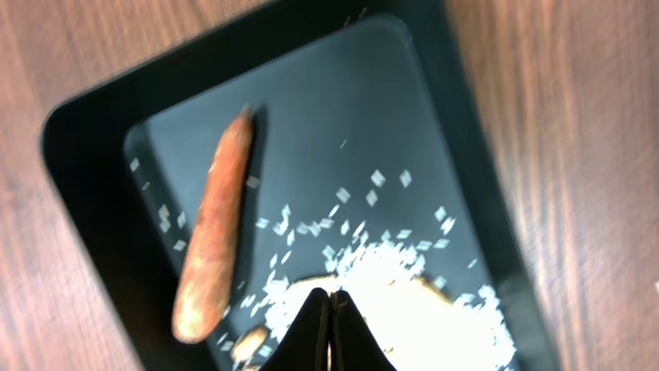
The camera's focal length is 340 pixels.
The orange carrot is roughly 0.9 inches across.
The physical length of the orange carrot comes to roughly 5.2 inches.
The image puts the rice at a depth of 7.1 inches.
